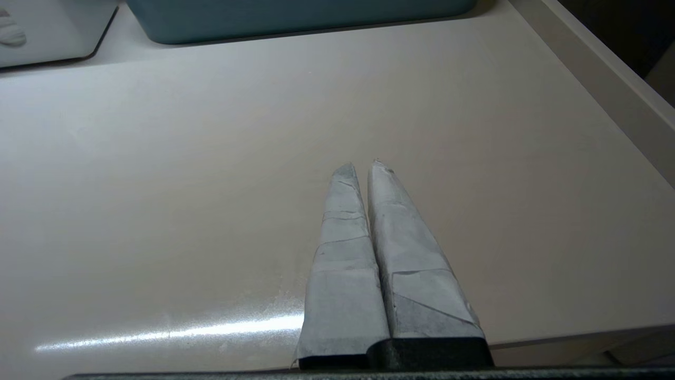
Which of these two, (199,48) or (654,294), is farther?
(199,48)

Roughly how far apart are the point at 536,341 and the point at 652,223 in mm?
116

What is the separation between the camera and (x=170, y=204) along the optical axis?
23.5cm

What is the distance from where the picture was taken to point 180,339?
18.0cm

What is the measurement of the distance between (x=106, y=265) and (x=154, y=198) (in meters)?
0.05

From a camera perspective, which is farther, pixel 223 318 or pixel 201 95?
pixel 201 95

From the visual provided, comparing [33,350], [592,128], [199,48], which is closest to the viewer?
[33,350]

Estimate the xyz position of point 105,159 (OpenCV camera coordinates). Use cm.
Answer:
(-18.6, -2.5, 26.8)

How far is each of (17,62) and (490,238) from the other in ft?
1.63

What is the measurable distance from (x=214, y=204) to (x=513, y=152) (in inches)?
8.53

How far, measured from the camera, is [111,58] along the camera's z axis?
1.223 ft

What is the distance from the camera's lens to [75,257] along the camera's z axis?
0.699 feet

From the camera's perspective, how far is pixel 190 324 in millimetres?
184

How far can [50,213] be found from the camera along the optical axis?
0.777 ft

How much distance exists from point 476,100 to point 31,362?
342 millimetres

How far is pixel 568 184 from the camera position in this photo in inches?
9.06

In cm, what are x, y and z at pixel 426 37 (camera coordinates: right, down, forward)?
(9.2, -16.1, 35.4)

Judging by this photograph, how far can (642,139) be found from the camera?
0.25 metres

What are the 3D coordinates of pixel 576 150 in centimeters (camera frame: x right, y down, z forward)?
(17.5, -3.0, 24.9)

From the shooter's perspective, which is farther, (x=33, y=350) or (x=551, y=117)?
(x=551, y=117)

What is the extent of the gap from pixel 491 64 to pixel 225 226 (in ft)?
0.91

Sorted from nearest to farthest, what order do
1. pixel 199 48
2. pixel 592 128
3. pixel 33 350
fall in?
pixel 33 350
pixel 592 128
pixel 199 48

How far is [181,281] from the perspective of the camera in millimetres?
199
